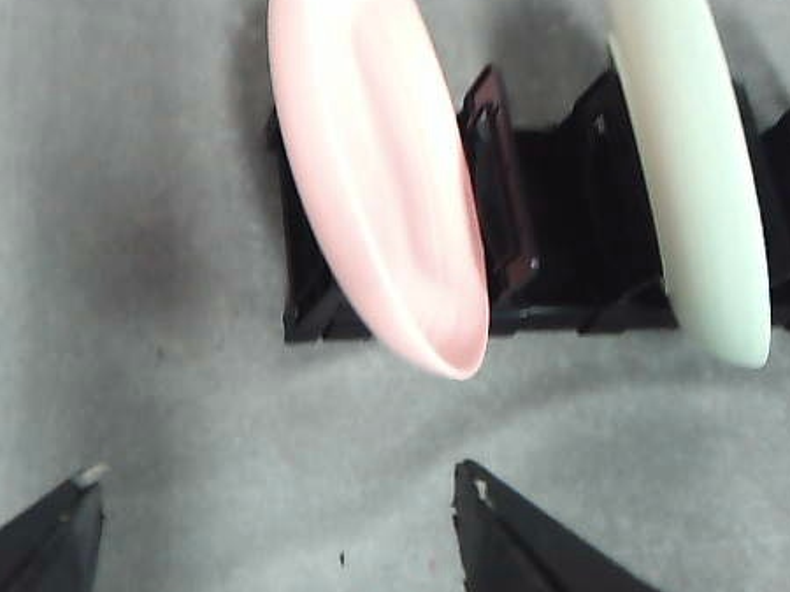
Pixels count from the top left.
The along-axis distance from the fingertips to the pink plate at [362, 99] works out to 26 centimeters.
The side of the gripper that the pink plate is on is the right.
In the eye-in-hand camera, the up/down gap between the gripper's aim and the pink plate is 3 centimeters up.
